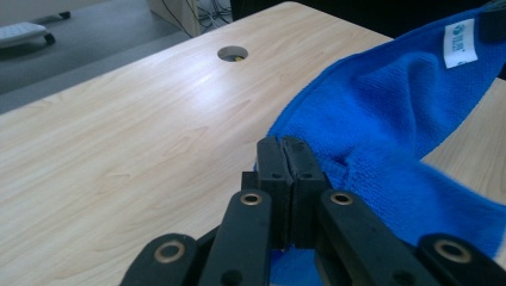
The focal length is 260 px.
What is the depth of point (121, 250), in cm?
21.1
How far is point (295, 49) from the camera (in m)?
0.433
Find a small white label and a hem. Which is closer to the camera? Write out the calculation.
Small white label: pixel (460, 42), depth ≈ 19.1 cm
Hem: pixel (294, 125), depth ≈ 14.8 cm
Compare the depths: 14.8 < 19.1
Closer: hem
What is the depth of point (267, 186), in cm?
8.0
